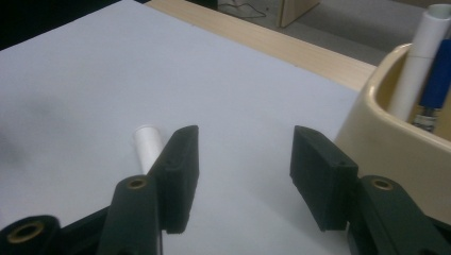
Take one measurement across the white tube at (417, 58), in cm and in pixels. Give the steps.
Real span ≈ 1.3 cm
Opposite edges: (408, 55), (430, 64)
Span in the image = sqrt((430 - 408)^2 + (64 - 55)^2) = 24 px
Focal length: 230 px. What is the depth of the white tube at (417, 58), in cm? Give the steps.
Depth = focal length * real span / span in the image = 230 * 1.3 / 24 = 12.5 cm
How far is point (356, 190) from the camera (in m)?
0.068
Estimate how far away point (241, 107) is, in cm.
27.1
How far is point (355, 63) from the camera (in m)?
0.346
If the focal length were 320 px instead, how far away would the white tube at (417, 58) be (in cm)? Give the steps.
Depth = focal length * real span / span in the image = 320 * 1.3 / 24 = 17.3 cm
